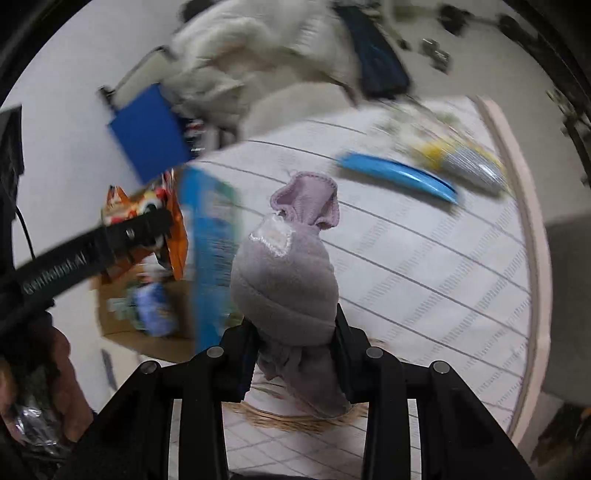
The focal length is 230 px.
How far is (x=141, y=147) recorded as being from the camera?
2.428 feet

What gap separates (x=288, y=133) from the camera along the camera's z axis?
32.6cm

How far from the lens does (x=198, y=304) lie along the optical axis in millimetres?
242

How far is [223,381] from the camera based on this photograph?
0.205ft

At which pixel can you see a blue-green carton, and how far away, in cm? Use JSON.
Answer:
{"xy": [210, 251], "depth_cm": 27.4}

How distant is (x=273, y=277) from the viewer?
0.263 ft

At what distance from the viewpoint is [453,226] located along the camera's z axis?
233 millimetres

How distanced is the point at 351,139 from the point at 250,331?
0.296 meters

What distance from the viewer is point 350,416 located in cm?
25.3

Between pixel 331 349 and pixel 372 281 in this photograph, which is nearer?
pixel 331 349

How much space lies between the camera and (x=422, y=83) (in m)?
0.879

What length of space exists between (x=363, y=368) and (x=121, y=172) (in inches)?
43.56

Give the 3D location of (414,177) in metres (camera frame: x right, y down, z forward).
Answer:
(0.144, -0.088, 0.234)

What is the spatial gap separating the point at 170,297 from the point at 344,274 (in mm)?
313

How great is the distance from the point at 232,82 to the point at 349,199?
25.82 inches

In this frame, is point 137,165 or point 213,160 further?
point 137,165

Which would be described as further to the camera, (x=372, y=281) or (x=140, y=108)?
(x=140, y=108)

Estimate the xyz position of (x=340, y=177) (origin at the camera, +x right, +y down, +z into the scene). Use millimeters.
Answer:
(63, -98, 291)
